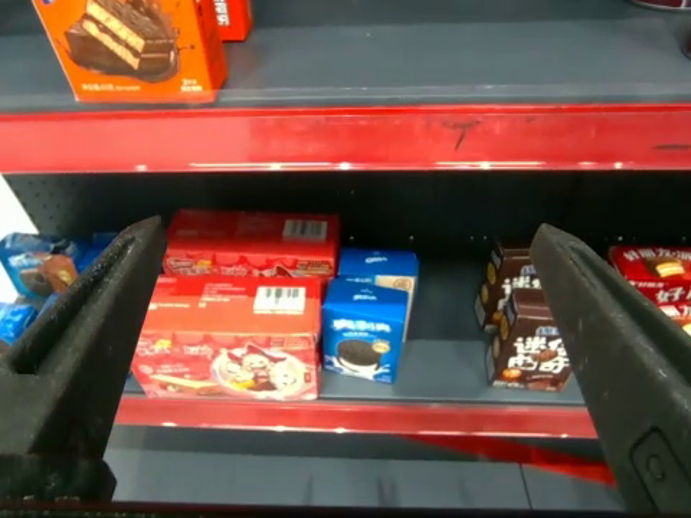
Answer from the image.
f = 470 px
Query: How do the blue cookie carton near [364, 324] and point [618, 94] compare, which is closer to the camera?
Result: Point [618, 94].
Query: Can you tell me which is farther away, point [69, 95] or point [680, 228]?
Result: Point [680, 228].
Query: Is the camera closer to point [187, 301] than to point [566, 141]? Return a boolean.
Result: False
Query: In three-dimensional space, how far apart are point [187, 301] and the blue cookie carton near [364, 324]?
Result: Roughly 256mm.
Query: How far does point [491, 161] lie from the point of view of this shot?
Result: Roughly 328mm.
